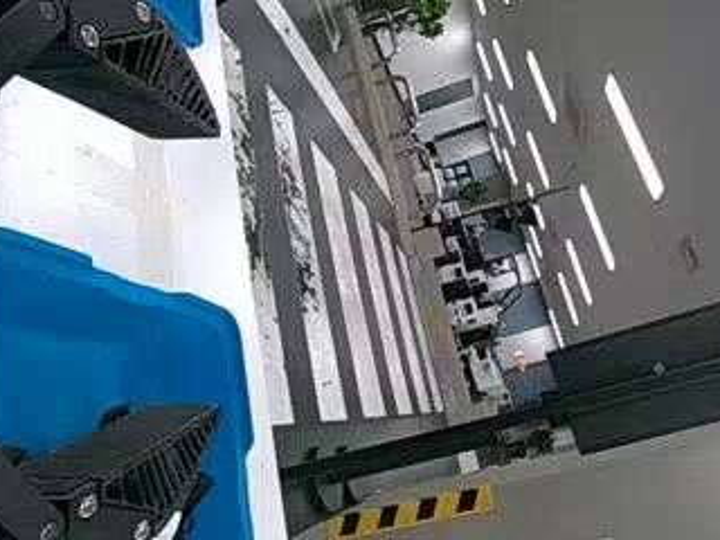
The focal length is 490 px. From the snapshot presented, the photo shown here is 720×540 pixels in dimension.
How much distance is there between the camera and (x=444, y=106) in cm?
811.5

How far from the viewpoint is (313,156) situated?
13.156 ft

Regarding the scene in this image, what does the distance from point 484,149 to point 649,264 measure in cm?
379.1

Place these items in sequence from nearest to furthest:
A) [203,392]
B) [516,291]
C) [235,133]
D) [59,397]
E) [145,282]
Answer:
[59,397] < [203,392] < [145,282] < [235,133] < [516,291]

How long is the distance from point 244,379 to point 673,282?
16.382 feet

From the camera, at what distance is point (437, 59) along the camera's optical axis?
309.30 inches

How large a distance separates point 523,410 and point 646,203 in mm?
3875

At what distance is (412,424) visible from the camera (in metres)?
4.560

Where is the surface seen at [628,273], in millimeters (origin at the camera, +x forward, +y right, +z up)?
(5581, 3210, -40)

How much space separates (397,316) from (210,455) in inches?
190.79

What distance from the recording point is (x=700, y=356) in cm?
140.1

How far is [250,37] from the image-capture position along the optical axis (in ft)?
11.193

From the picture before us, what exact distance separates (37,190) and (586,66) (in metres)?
5.614

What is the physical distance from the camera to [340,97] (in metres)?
5.849

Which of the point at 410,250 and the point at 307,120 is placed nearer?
the point at 307,120

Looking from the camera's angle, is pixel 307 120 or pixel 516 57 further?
pixel 516 57

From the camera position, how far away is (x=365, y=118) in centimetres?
741.5

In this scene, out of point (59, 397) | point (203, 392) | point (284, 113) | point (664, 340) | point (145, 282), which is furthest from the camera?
point (284, 113)

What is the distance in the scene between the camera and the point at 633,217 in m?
4.930

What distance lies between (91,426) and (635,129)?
483.0 cm

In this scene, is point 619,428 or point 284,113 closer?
point 619,428

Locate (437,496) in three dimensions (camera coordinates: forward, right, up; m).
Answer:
(2.202, 0.357, -1.032)

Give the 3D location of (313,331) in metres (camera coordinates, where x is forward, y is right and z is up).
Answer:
(2.920, -0.265, -0.366)
